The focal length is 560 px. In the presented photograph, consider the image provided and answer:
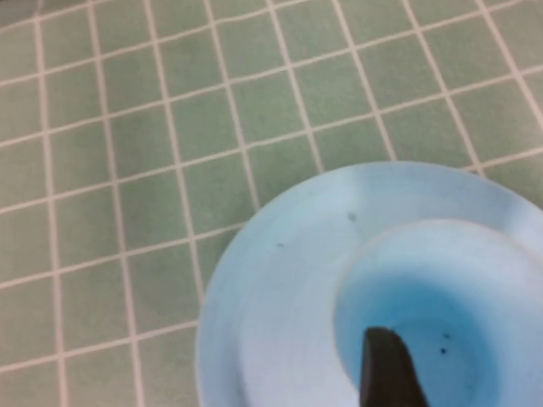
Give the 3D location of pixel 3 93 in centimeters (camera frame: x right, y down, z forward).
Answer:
(-19.4, -8.0, 40.3)

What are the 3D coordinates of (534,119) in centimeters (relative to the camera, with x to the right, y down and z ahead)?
(15.2, -4.9, 33.2)

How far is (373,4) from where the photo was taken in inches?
15.27

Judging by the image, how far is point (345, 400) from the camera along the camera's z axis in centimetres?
27.8

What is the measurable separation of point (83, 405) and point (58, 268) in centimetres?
8.4

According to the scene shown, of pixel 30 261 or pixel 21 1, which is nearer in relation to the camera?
pixel 30 261

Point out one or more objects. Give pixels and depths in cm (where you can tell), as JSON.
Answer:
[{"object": "cup", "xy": [449, 327]}, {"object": "plate", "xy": [273, 309], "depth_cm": 30.2}]

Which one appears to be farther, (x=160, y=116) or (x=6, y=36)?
(x=6, y=36)

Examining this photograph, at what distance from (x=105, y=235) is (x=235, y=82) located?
133 mm

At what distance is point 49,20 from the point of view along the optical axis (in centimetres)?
43.0

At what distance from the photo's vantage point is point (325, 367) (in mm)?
286

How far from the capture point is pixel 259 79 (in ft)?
1.229

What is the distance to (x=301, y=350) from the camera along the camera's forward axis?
0.291m

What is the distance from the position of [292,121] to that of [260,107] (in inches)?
0.95

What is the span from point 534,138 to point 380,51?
11.0 centimetres

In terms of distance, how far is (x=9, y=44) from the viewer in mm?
424

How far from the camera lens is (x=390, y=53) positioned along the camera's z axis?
36.8cm
